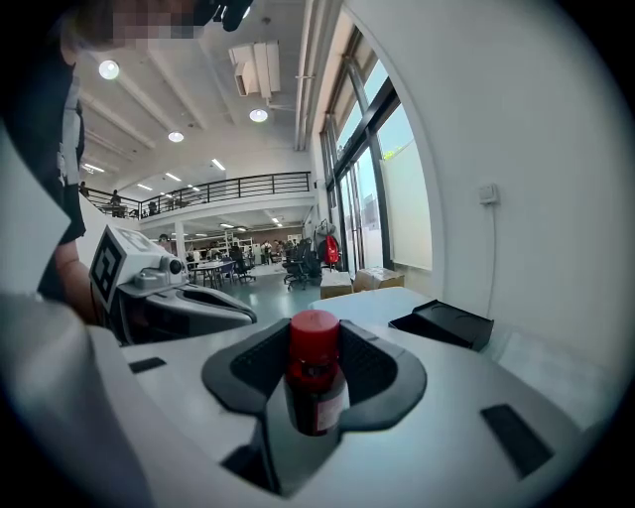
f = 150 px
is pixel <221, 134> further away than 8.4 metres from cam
No

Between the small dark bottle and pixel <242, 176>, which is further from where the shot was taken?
Pixel <242, 176>

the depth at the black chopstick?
No black chopstick in this image

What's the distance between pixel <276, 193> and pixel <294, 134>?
2.43 metres

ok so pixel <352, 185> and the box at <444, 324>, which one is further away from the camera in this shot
Pixel <352, 185>

